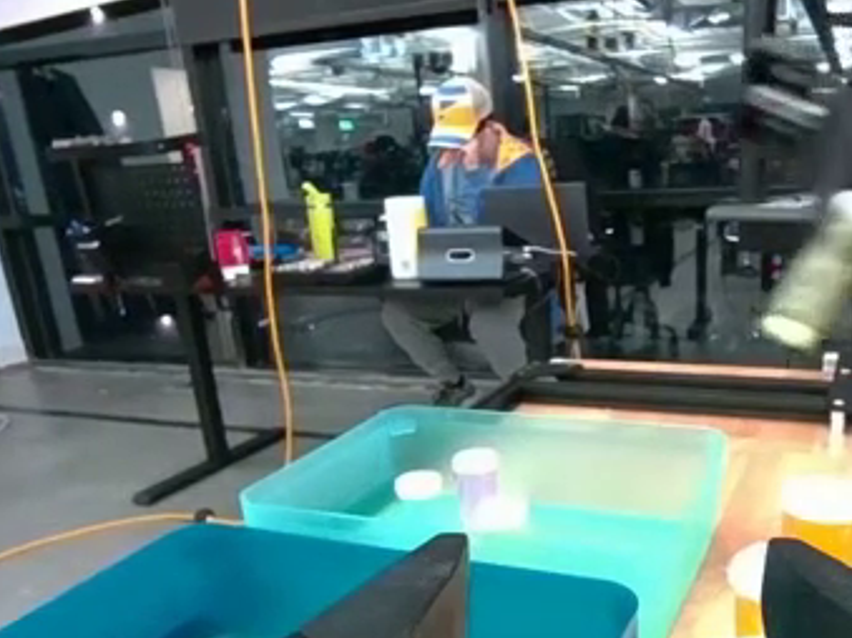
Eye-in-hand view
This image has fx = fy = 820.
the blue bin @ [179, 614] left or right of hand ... left
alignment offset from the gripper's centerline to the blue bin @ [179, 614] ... 20.9 cm left and 18.2 cm down
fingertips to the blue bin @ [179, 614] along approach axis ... 27.9 cm
